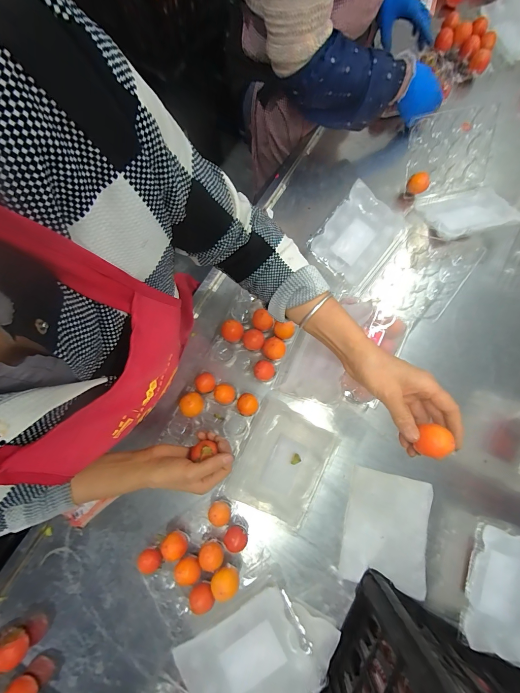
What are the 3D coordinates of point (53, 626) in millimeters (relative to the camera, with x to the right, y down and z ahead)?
(-364, 494, 509)

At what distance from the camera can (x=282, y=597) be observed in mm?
487

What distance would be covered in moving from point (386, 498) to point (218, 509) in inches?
12.23

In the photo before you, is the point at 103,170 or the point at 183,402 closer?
the point at 103,170

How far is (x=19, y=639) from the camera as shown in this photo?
1.601 feet

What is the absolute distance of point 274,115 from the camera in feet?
2.114

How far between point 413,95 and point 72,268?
31.73 inches

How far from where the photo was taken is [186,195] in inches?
10.01

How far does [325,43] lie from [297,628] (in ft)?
3.106

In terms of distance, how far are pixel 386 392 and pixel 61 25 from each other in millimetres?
382

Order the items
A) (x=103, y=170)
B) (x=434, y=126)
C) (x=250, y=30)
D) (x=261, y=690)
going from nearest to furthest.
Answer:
(x=103, y=170)
(x=261, y=690)
(x=250, y=30)
(x=434, y=126)

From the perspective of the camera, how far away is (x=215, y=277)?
621 millimetres

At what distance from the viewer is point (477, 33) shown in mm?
729

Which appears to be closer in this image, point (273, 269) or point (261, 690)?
point (273, 269)

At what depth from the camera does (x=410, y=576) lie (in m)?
0.516

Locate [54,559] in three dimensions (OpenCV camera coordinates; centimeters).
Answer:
(-38.0, 39.4, 53.4)

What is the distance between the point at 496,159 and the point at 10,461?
1070 millimetres

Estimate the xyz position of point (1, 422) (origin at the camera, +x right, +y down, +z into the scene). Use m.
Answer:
(-0.160, 0.047, 0.179)

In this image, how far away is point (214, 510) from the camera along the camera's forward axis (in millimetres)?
505

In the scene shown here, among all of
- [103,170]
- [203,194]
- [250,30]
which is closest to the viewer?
[103,170]

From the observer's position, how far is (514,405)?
0.631 metres

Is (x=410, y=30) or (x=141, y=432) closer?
(x=141, y=432)

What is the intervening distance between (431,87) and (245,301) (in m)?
0.617
